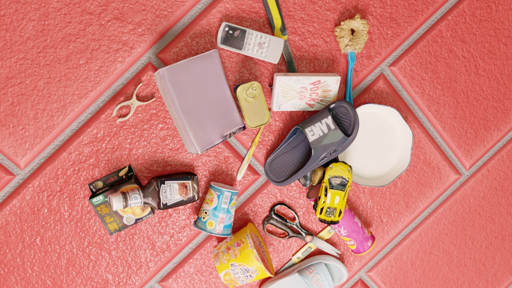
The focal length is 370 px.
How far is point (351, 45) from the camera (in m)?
0.87
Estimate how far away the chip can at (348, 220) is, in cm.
94.2
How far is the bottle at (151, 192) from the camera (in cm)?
83.4
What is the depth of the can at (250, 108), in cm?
84.3
